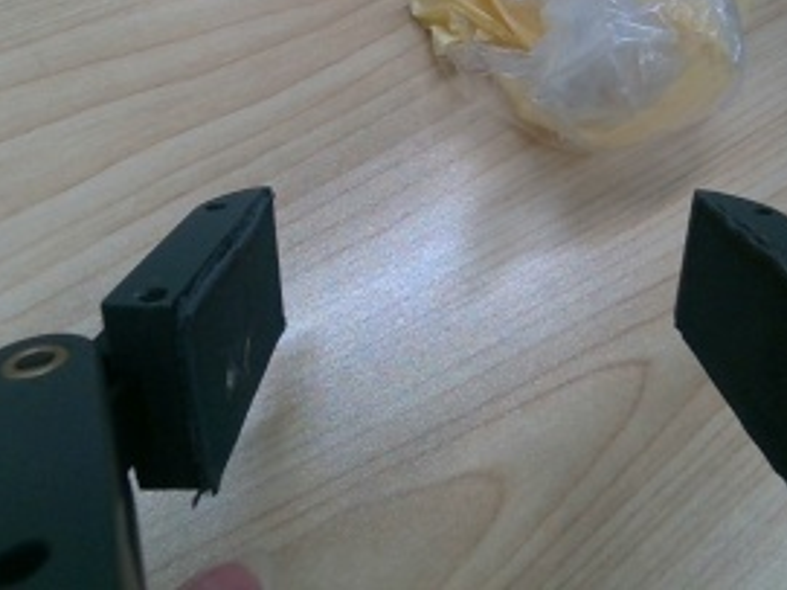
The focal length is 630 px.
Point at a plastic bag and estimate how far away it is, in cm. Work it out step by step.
Pixel: (576, 1)
Edge pixels: (419, 21), (736, 21)
Apparent size = 736 - 419 = 317 px
Physical size: about 7.6 cm
Depth = focal length * physical size / apparent size = 630 * 7.6 / 317 = 15.1 cm
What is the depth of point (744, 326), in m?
0.09
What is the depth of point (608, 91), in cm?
13.4
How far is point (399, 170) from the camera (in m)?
0.15
